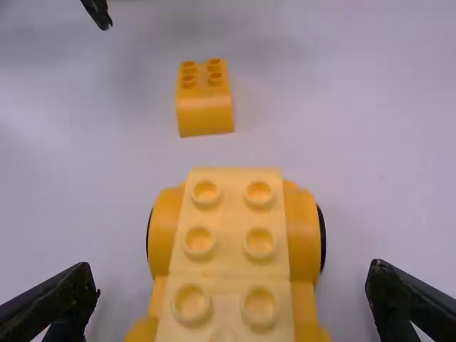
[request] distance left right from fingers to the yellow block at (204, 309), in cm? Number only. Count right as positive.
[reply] -0.6
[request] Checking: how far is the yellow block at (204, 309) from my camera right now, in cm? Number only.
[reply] 6.4
